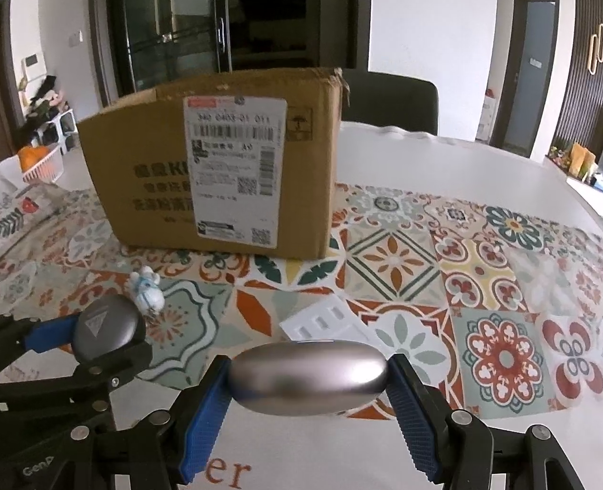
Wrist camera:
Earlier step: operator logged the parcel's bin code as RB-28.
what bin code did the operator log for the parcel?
The operator logged bin code RB-28.
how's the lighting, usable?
Bright enough, objects easy to see
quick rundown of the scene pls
Indoor room with a table covered by a white cloth and a colourful tile-pattern section. A labelled cardboard box sits on it, with a small white-and-blue figurine and a flat white item nearby. Black gripper hardware with blue pads is in the foreground, and a dark chair and doorways are behind the table.
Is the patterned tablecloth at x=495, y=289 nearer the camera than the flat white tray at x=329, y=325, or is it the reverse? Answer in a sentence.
Between the flat white tray at x=329, y=325 and the patterned tablecloth at x=495, y=289, the nearer to the camera turns out to be the flat white tray.
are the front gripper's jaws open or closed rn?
The jaws are open, with their blue pads spread apart.
